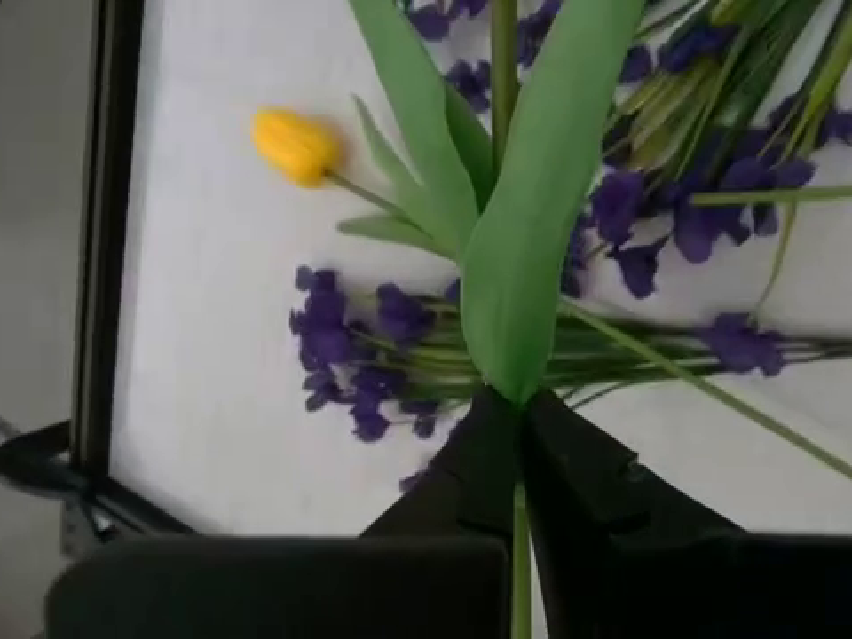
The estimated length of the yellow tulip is 5 centimeters.
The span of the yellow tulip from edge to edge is 3 centimeters.
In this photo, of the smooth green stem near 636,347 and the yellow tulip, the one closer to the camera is the smooth green stem.
